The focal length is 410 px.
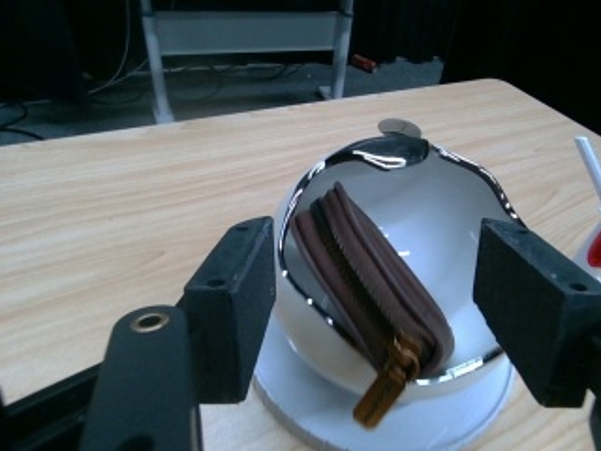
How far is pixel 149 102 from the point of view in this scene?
1.741m

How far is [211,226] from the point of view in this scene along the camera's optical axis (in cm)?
31.9

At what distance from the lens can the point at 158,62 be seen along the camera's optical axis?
58.25 inches

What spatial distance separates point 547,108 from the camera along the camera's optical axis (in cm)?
53.0

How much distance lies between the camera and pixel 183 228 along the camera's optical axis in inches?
12.43

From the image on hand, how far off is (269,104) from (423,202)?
1673 millimetres

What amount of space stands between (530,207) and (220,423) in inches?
12.65

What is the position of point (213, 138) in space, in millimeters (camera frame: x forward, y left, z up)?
(409, 85, 86)

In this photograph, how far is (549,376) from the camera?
0.068 meters

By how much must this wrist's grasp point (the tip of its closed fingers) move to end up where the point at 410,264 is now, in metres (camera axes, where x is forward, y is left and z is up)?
(0.135, -0.048, -0.016)

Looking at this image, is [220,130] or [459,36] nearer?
[220,130]

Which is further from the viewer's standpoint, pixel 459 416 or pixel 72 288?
pixel 72 288

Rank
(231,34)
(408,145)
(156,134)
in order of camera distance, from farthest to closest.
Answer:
(231,34), (156,134), (408,145)

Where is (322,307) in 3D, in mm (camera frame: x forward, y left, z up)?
(160, -9, -32)

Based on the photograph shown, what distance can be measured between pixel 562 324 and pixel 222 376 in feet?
0.198

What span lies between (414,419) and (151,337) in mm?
183

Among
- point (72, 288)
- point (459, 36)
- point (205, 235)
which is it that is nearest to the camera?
point (72, 288)

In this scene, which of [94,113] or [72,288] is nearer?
[72,288]

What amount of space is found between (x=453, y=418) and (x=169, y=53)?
159.5cm

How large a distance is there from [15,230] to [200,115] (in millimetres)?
1467

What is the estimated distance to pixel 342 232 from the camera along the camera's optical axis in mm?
151

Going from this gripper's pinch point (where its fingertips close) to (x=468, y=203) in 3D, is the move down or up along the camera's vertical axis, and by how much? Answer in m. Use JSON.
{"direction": "up", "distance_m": 0.020}

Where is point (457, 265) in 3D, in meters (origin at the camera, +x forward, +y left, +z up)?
(0.234, -0.093, -0.024)

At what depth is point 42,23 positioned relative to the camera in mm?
1260

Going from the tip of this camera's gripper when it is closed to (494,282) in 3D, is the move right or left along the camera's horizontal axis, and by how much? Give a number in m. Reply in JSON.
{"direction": "right", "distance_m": 0.024}

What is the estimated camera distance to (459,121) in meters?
0.481

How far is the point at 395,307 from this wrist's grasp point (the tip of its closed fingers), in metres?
0.032
